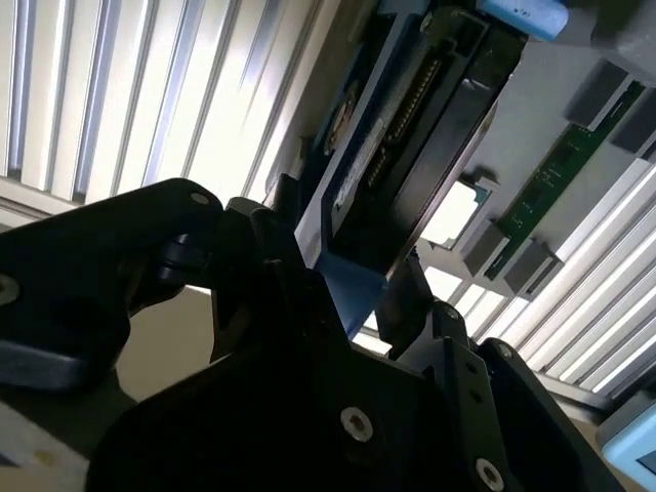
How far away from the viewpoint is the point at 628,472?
14.66 inches

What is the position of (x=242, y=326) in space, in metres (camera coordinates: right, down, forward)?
(-0.020, 0.020, 0.096)

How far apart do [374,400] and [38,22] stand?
27.7cm

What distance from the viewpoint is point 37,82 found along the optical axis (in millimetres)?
244

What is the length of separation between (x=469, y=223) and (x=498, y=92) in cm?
19.1

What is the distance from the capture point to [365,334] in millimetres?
350

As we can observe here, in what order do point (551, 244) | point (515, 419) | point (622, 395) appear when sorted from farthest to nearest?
point (622, 395), point (551, 244), point (515, 419)

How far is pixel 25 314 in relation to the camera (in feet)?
0.199

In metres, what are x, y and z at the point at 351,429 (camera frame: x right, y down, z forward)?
(0.004, 0.029, 0.064)

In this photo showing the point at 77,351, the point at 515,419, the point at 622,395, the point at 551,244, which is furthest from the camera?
the point at 622,395

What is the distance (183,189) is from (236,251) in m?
0.022

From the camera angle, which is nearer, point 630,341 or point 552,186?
point 552,186

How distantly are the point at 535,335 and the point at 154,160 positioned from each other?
331mm

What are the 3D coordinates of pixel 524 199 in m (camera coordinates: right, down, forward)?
(0.128, -0.029, 0.261)

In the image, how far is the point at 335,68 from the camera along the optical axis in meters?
0.234

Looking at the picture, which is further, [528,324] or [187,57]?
[528,324]

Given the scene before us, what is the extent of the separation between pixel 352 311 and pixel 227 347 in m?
0.040

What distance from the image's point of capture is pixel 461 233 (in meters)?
0.276

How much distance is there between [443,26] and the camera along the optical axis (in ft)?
0.291

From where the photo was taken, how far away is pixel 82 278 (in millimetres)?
71

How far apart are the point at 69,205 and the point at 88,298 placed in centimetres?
26.6

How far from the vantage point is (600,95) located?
220 millimetres

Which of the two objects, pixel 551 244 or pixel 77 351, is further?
pixel 551 244
